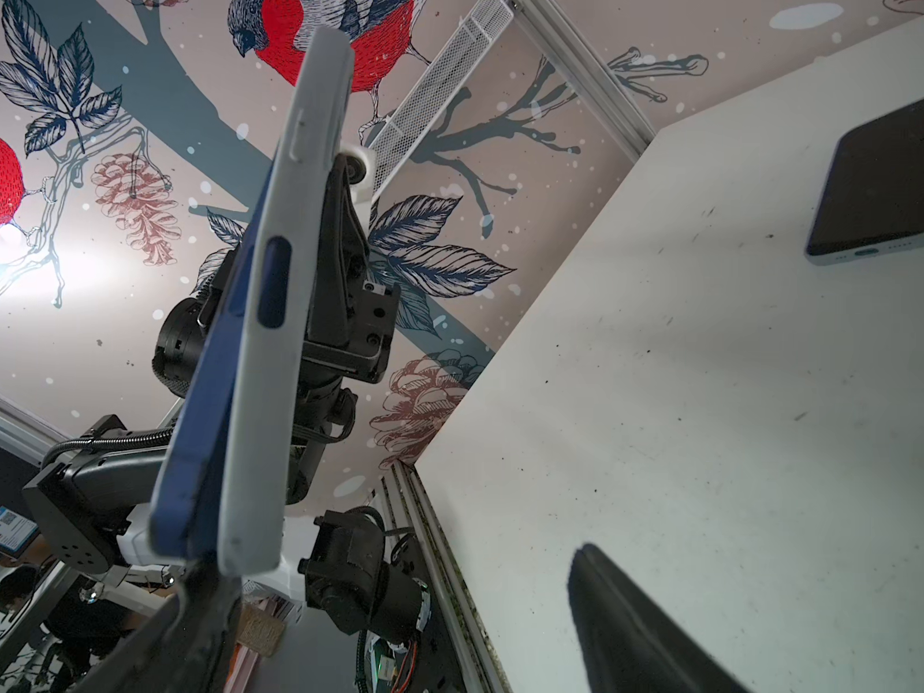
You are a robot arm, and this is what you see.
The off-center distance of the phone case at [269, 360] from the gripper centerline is 26 mm left.
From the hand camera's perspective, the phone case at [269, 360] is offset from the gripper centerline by 49 mm up.
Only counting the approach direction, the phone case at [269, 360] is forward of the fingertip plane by 6 mm.
